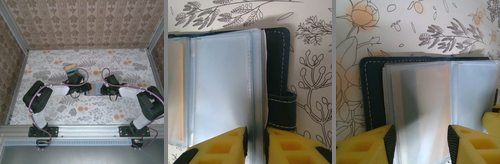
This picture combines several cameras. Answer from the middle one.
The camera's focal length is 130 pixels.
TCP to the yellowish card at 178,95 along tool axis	30 mm
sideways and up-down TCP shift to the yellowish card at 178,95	67 mm left, 12 mm up
